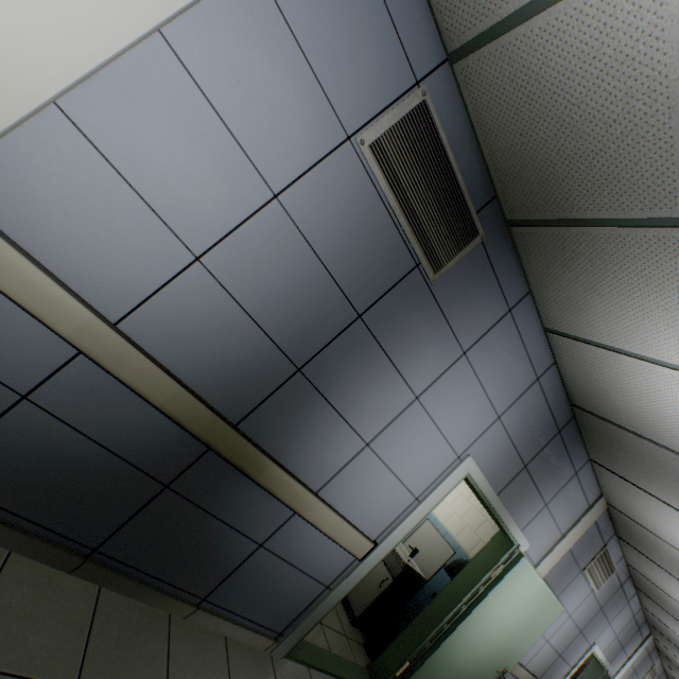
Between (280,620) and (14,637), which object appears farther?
(280,620)

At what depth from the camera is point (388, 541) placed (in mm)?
2768

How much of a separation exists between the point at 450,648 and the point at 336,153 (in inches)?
185

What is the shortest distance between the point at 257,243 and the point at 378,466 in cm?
177

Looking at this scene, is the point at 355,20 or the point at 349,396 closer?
the point at 355,20

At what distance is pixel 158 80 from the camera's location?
137cm

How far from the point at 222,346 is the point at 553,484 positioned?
3.74m

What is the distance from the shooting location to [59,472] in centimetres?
166

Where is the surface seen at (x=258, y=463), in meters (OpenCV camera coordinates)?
(-0.49, 0.74, 2.03)

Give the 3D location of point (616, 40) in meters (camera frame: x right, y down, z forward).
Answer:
(1.01, -1.08, 1.23)

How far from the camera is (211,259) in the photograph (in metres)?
1.65

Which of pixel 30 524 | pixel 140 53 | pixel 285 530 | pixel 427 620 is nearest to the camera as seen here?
pixel 140 53

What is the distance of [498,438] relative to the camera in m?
2.99

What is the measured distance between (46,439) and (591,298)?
10.2ft

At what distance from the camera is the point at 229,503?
2.10 m

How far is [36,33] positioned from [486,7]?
1.77 m

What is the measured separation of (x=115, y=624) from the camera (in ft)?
5.96

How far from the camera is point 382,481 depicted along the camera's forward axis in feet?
8.44

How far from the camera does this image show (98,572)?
1872mm

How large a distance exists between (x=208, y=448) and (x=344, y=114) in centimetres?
192

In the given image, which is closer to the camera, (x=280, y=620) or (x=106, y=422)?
(x=106, y=422)

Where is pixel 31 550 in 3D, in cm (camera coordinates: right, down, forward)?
(-154, 105, 170)

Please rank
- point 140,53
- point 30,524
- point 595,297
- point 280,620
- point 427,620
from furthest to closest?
point 427,620 → point 280,620 → point 595,297 → point 30,524 → point 140,53
